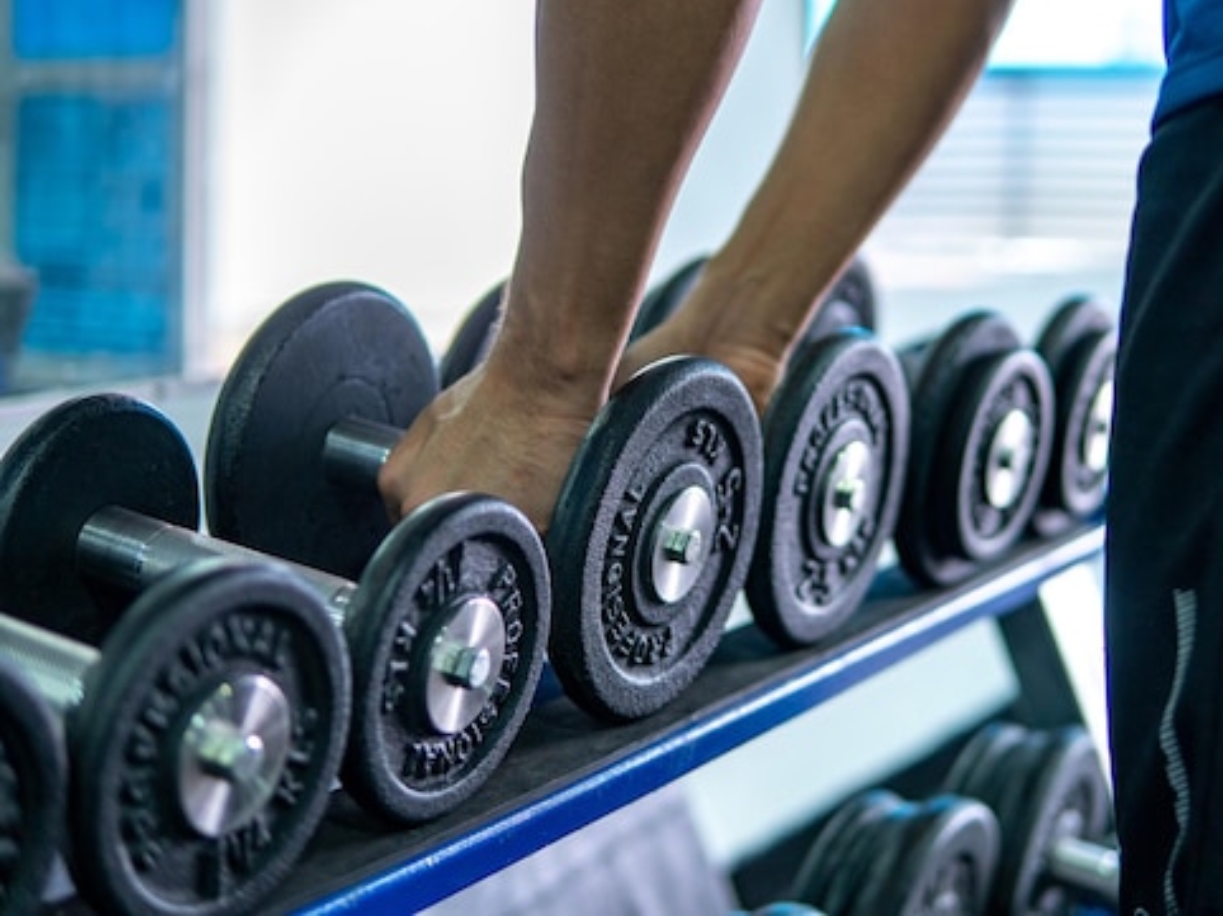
Query: Let me know the depth of the chrome dumbbell handle located at (178, 549). Answer in a sentence.
Result: From where the picture was taken, the chrome dumbbell handle located at (178, 549) is about 108.6 centimeters away.
Query: In this picture, how far from the camera is the dumbbell located at (607, 506)? Answer in a sentence.
Result: Measured from the camera, the dumbbell located at (607, 506) is 110.7 centimeters away.
Query: Say the depth of point (633, 414). Answer in a sentence.
Result: Point (633, 414) has a depth from the camera of 110.8 centimeters.
Query: Work out how far the black weight plate located at (625, 536) is from the camera's viewpoint. Answer in a sentence.
Result: The black weight plate located at (625, 536) has a depth from the camera of 113.3 centimeters.
Query: From the camera's viewpoint, is point (790, 196) closer in than point (52, 554)? Return a boolean.
Result: False
Query: Tell me the distance from the camera to point (72, 425). Answer in a sentence.
Result: Point (72, 425) lies at roughly 109.8 centimeters from the camera.
Query: I want to know how far the chrome dumbbell handle located at (178, 549) is from point (790, 196). Answer in a sentence.
Result: The direct distance between the chrome dumbbell handle located at (178, 549) and point (790, 196) works out to 41.5 centimeters.
